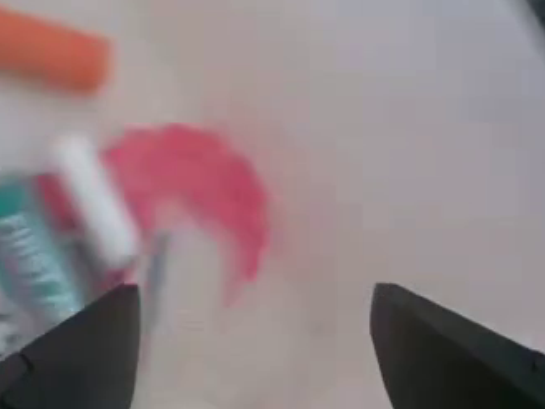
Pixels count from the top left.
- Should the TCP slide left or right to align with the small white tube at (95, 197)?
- From what I can see, left.
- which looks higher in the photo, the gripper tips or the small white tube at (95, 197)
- In the photo, the small white tube at (95, 197) appears higher than the gripper tips.
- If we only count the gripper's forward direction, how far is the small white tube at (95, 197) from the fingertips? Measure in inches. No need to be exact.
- Still 7 in.
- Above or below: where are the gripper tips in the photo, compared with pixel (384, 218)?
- In the photo, the gripper tips are below pixel (384, 218).
